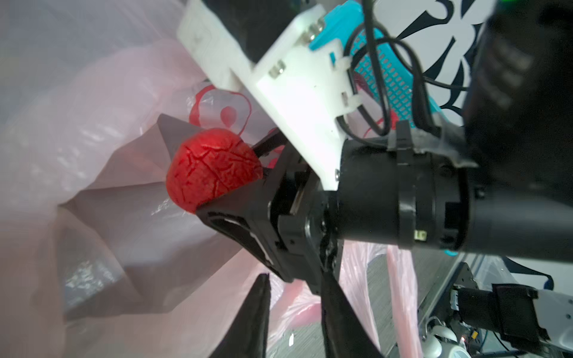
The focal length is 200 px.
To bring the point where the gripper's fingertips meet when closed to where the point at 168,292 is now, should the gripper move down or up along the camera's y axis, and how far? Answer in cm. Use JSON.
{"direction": "down", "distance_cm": 6.0}

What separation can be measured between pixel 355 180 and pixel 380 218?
0.066ft

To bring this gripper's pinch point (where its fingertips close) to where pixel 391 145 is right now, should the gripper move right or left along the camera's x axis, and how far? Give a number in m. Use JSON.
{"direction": "right", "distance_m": 0.050}

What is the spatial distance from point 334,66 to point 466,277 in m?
0.588

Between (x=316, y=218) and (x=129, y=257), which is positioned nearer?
(x=316, y=218)

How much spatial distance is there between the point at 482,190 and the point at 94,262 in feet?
0.916

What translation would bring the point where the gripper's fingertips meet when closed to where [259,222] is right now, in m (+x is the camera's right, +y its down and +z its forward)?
(-0.014, -0.029, -0.002)

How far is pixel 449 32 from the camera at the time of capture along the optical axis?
54.9 centimetres

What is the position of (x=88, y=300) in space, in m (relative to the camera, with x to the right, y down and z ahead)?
(-0.170, 0.100, 0.169)

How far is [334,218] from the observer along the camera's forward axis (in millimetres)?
104

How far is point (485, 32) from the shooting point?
0.228 feet

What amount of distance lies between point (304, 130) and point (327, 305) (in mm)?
65

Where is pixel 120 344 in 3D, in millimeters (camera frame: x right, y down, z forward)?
(-146, 138, 172)

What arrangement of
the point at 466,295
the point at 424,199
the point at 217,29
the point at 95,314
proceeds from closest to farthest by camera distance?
the point at 217,29 → the point at 424,199 → the point at 95,314 → the point at 466,295

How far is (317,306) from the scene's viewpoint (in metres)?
0.193

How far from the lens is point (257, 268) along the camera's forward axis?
238 mm

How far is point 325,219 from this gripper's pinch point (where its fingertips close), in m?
0.035

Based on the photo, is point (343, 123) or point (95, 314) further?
point (95, 314)

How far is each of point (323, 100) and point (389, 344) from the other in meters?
0.385

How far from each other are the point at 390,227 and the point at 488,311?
454 millimetres

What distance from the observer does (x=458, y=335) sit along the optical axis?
0.384m

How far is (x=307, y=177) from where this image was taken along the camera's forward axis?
0.319 feet

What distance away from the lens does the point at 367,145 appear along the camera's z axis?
10.3 cm

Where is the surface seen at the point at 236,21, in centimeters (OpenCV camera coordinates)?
(-1.7, -4.5, 6.3)

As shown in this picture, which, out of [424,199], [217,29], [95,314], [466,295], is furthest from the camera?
[466,295]

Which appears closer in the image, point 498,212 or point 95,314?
point 498,212

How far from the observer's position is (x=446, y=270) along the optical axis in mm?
443
